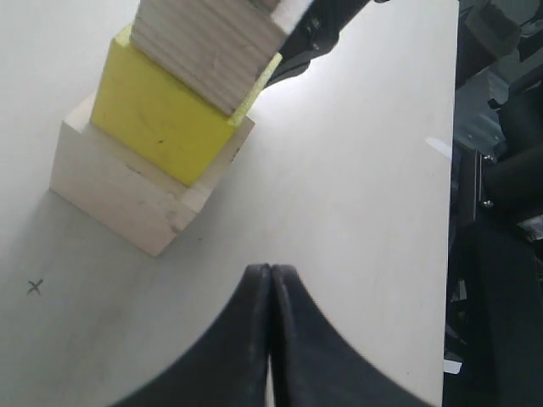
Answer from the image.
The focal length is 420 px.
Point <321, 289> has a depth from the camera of 333 mm.
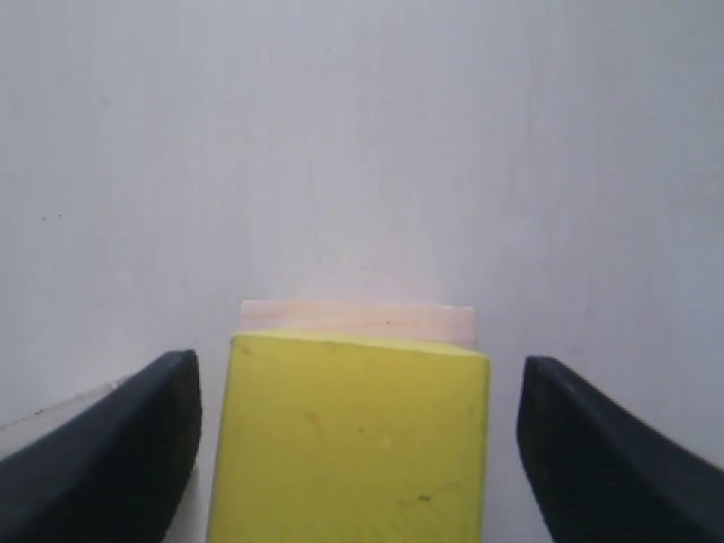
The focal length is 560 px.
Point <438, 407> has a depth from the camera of 123 mm.
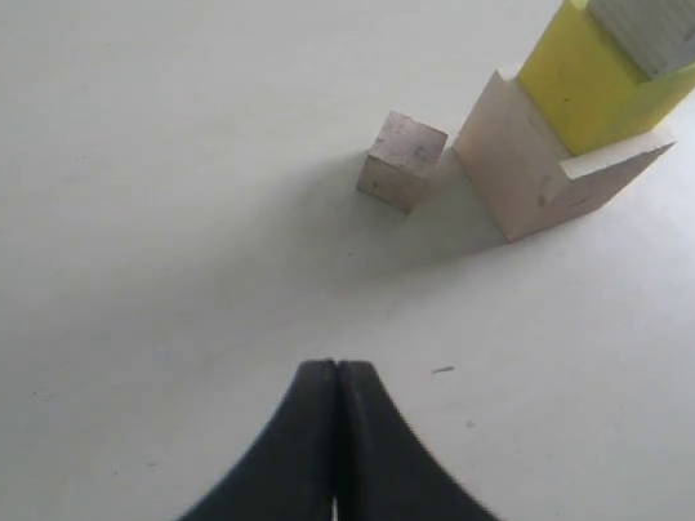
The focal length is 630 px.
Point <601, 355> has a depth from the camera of 388 mm.
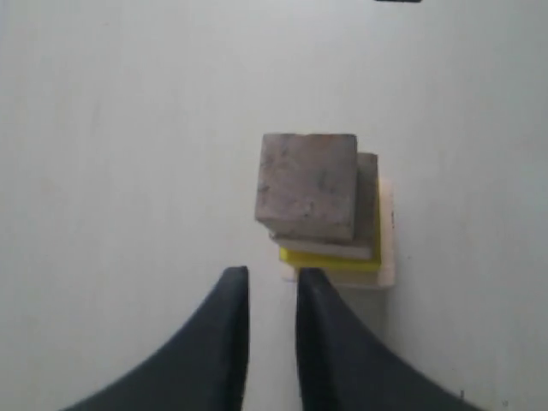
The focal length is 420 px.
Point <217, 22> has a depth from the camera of 467 mm.
